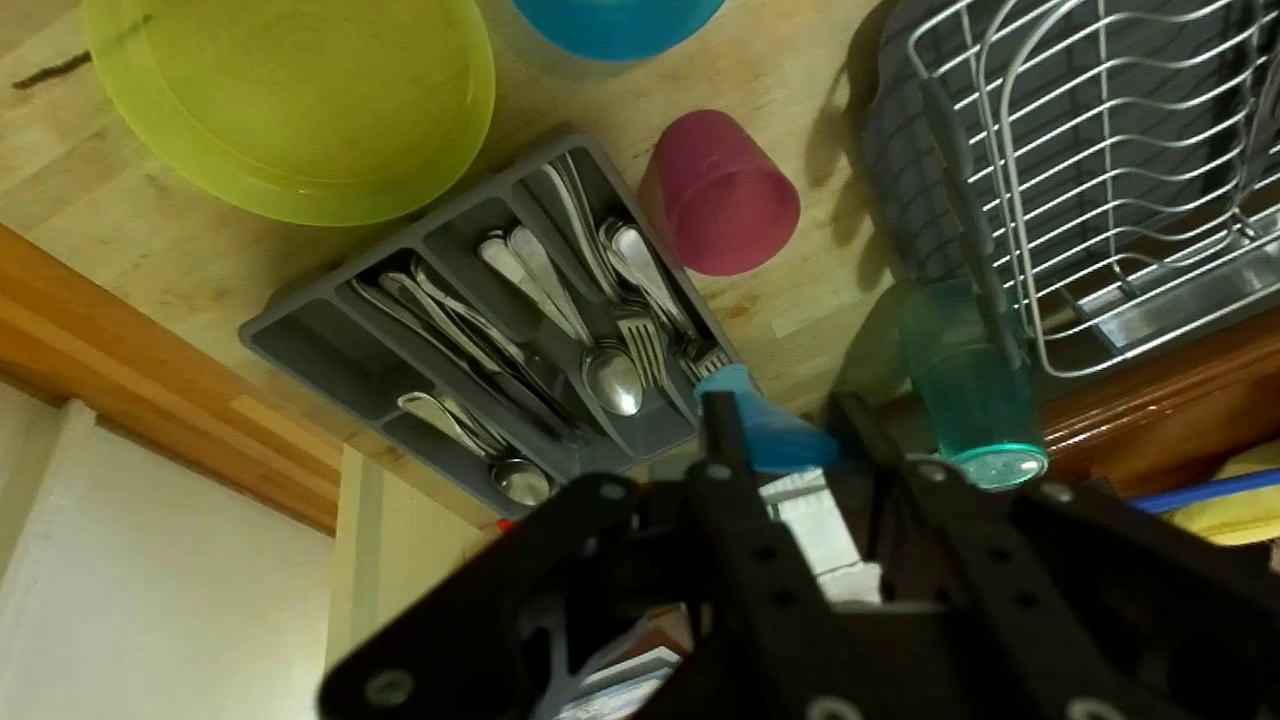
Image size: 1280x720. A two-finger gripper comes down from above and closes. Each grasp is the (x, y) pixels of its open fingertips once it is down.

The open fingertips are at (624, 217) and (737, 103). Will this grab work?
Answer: No

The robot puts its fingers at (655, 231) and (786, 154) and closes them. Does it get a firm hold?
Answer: Yes

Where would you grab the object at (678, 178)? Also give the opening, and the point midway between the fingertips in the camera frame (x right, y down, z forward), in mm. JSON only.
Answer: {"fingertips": [[651, 227], [788, 156]], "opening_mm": 90, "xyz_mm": [44, -102, 437]}

